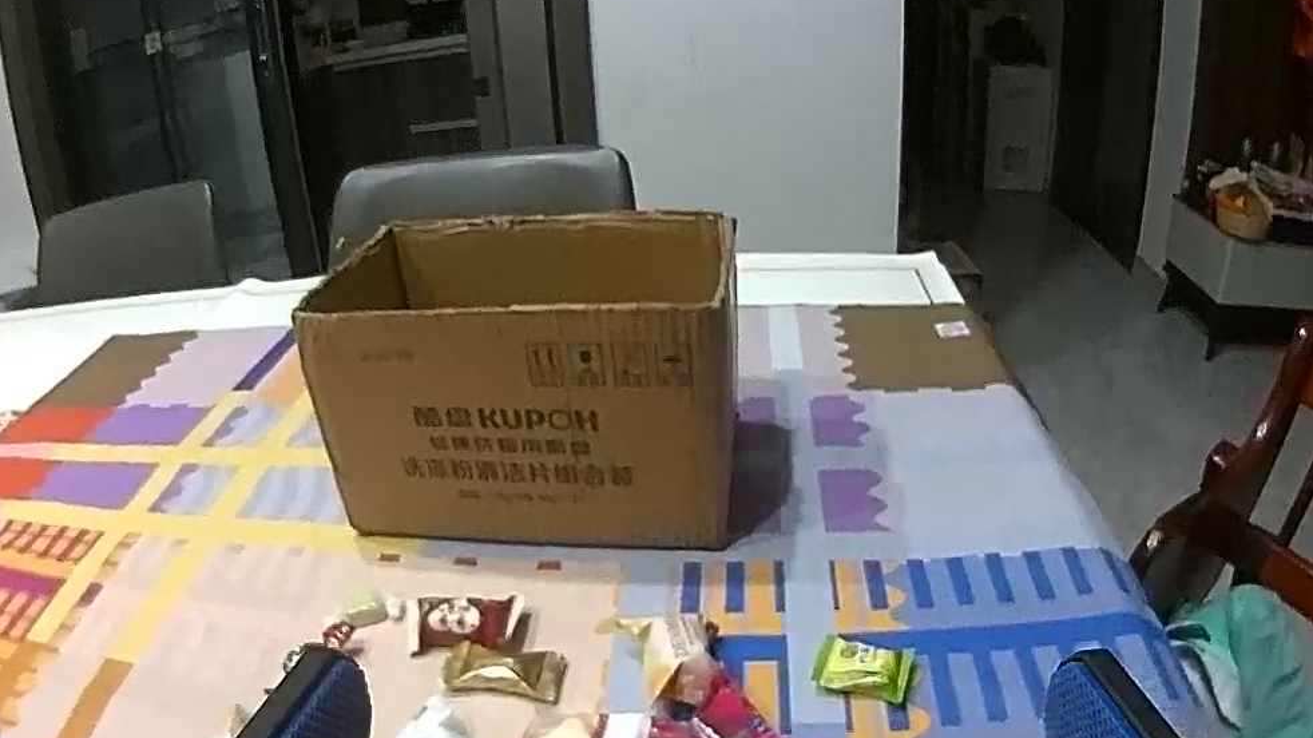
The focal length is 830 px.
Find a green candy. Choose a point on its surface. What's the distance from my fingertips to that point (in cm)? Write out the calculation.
Where the fingertips would meet: pixel (715, 636), depth ≈ 12.9 cm
Green candy: pixel (847, 667), depth ≈ 37.0 cm
Forward = object depth − fingertip depth = 37.0 − 12.9 = 24.1 cm
Right of the fingertips ≈ 6.4 cm
Down from the fingertips ≈ 8.5 cm
Distance = √(forward² + right² + down²) = √(24.1² + 6.4² + 8.5²) = 26.3 cm
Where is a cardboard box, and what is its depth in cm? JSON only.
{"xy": [506, 377], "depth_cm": 40.6}
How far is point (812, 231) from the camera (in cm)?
163.0
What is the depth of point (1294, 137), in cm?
204.5
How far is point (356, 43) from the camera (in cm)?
338.2
